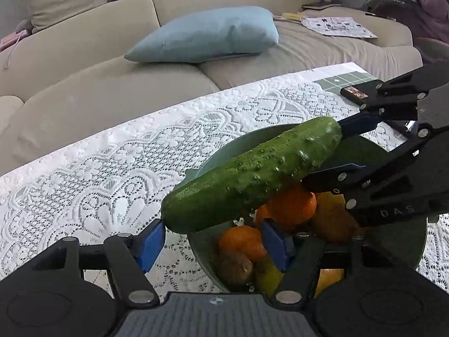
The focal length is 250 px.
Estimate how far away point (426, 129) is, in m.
0.108
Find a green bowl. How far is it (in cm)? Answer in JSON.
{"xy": [403, 239], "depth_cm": 14.7}
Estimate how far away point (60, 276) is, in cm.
5.9
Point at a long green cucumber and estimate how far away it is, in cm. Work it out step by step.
Pixel: (234, 189)
Edge pixels: (241, 154), (266, 201)
Apparent size = sqrt((266 - 241)^2 + (201 - 154)^2) = 53 px
True size: about 3.5 cm
Depth = focal length * true size / apparent size = 250 * 3.5 / 53 = 16.5 cm
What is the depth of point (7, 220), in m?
0.307
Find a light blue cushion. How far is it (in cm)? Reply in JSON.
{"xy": [213, 34], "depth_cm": 62.6}
